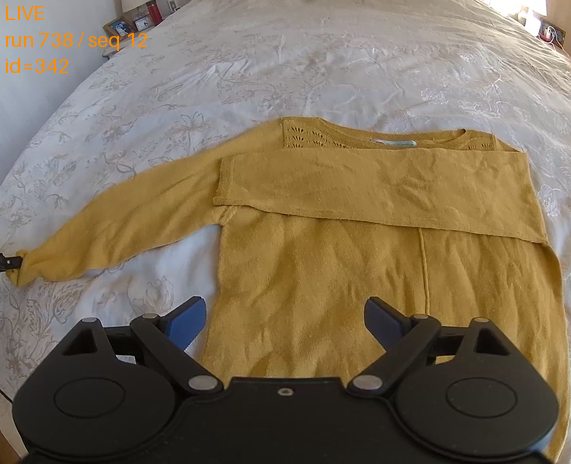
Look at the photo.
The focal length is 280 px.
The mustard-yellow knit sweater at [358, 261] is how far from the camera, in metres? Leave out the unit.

0.245

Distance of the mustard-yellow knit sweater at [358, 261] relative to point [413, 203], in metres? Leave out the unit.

0.091

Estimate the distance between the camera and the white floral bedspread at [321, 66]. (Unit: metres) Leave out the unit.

0.448

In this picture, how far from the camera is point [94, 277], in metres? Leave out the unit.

0.275

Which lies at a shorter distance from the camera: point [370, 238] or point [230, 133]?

point [370, 238]

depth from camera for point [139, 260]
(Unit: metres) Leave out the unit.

0.280

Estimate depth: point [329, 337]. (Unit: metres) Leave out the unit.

0.214

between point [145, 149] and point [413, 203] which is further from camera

point [145, 149]

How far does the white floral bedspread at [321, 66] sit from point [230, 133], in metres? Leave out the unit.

0.234

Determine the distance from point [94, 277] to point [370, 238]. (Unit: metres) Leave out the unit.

0.314

